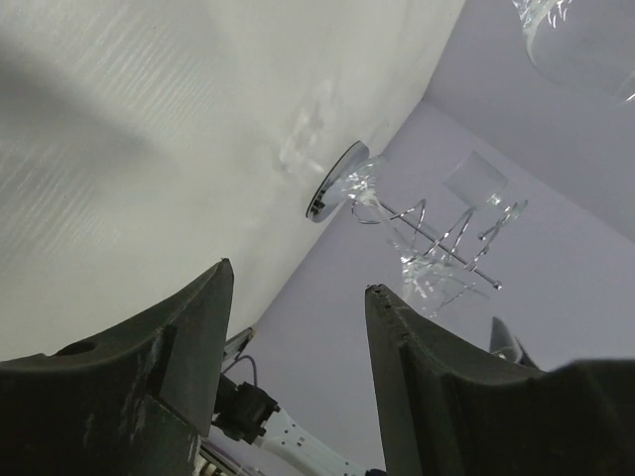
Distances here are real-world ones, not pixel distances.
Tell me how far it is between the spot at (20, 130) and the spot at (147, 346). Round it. 0.09 m.
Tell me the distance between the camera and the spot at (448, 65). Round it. 0.80 m.
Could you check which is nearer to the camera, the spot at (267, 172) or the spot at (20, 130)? The spot at (20, 130).
